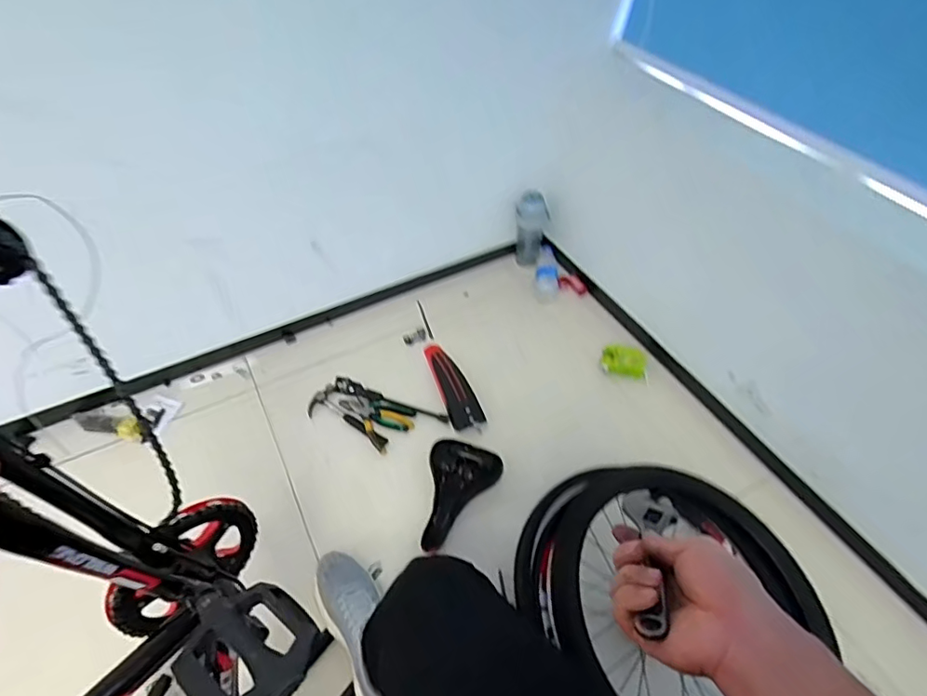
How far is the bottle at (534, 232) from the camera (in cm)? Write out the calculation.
Edge pixels: (532, 190), (532, 265)
True size across the view ≈ 21.8 cm
Apparent size = 265 - 190 = 75 px
Focal length ≈ 540 px
Depth = focal length · true size / apparent size = 540 · 21.8 / 75 = 157.0 cm
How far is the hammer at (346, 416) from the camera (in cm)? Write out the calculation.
Edge pixels: (309, 402), (388, 442)
True size across the view ≈ 21.0 cm
Apparent size = √((388 - 309)² + (442 - 402)²) = 89 px
Depth = focal length · true size / apparent size = 540 · 21.0 / 89 = 127.4 cm
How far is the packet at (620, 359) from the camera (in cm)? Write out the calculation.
Edge pixels: (600, 361), (647, 361)
True size across the view ≈ 12.2 cm
Apparent size = 647 - 600 = 47 px
Depth = focal length · true size / apparent size = 540 · 12.2 / 47 = 140.2 cm
